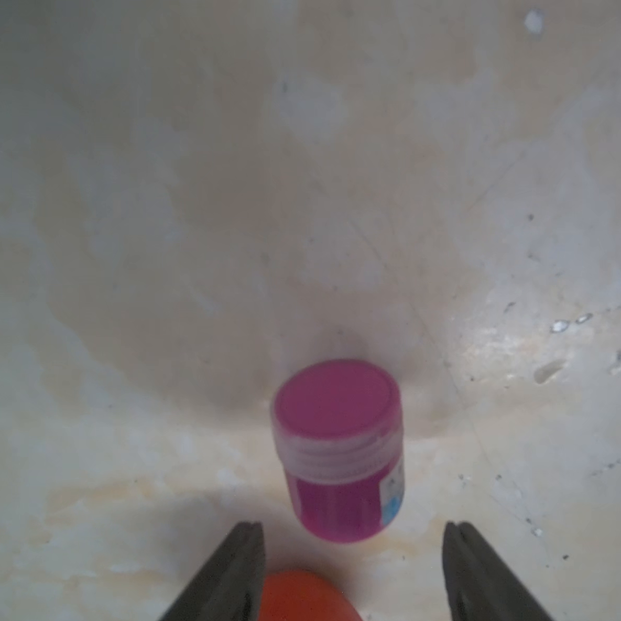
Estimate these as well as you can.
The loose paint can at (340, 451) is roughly 3.0 cm across.
